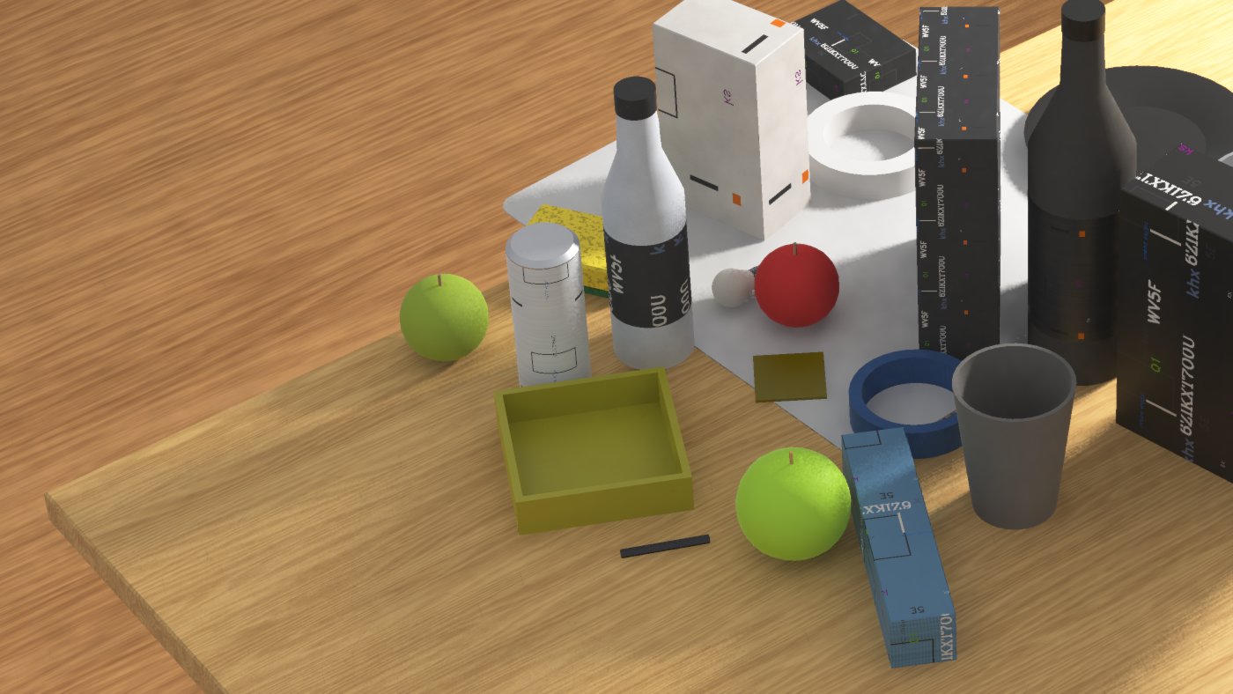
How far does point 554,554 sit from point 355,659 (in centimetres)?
16.5

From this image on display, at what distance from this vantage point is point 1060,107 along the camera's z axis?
2760mm

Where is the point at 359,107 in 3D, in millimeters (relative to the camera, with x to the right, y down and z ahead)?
(-310, -288, 4819)

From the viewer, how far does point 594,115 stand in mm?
4774

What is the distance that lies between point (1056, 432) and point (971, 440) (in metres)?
0.058

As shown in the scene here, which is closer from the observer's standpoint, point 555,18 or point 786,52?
point 786,52

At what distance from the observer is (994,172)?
2785mm

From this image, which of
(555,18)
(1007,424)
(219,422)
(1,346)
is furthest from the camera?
(555,18)

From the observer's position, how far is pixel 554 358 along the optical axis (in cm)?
287.0

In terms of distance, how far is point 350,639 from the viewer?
272.3 cm

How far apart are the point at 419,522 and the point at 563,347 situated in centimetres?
16.8

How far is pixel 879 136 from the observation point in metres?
3.137

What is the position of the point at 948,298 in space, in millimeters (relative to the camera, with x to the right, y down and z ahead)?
(238, -35, 2858)

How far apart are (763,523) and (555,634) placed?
0.160 metres

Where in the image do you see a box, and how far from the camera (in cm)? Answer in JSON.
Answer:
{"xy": [734, 112], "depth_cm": 298.2}

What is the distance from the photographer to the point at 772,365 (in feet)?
9.575

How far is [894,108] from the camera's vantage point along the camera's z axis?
3.126m
